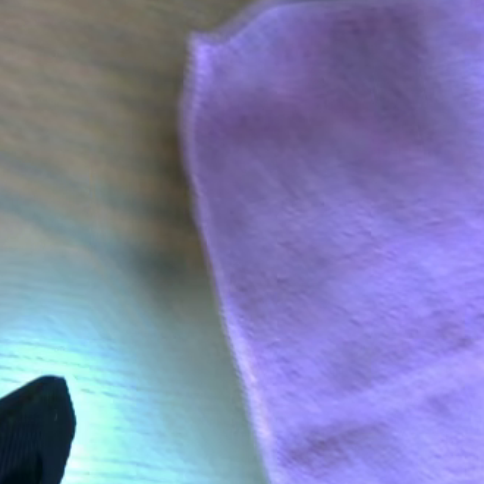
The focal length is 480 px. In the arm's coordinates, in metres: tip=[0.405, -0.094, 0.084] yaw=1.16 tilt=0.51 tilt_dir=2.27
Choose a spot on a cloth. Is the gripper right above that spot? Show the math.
Cloth: pixel (464, 131)
Where the gripper would land: (221, 312)
Offset right in the image ~ 0.103 m
Offset up in the image ~ 0.076 m
Image right, in the arm's axes = (cos(yaw), sin(yaw)) = (cos(1.16), sin(1.16)) = (0.399, 0.917)
Image up, in the arm's axes = (-sin(yaw), cos(yaw)) = (-0.917, 0.399)
Move = offset right * image right + offset up * image up = 0.103 * (0.399, 0.917) + 0.076 * (-0.917, 0.399) = (-0.029, 0.125) m
Target = tip + move = (0.405, -0.094) + (-0.029, 0.125) = (0.376, 0.031) m
Distance to move = sqrt((-0.029)**2 + 0.125**2) = 0.128 m
Lined up (within 0.02 m)? 0.128 >= 0.02, so no
